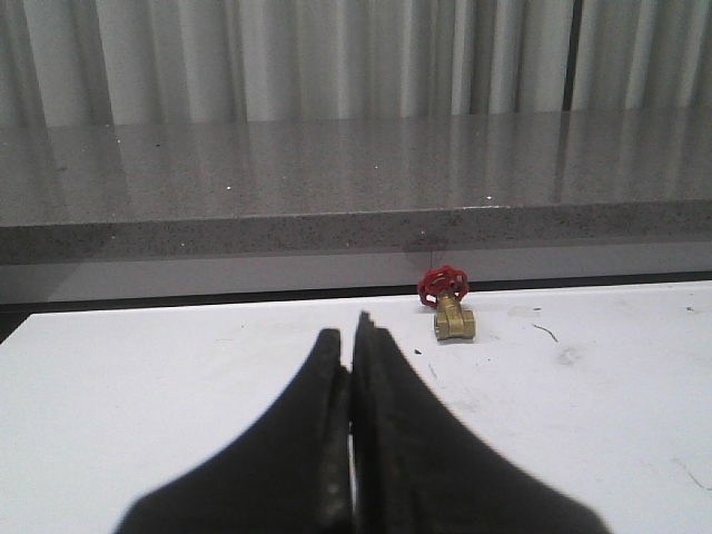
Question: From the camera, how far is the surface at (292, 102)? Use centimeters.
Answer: About 105.3 centimeters.

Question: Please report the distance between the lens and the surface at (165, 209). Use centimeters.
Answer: About 57.7 centimeters.

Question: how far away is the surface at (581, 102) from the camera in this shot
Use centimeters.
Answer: About 105.3 centimeters.

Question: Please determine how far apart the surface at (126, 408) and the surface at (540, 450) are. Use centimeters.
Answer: About 30.4 centimeters.

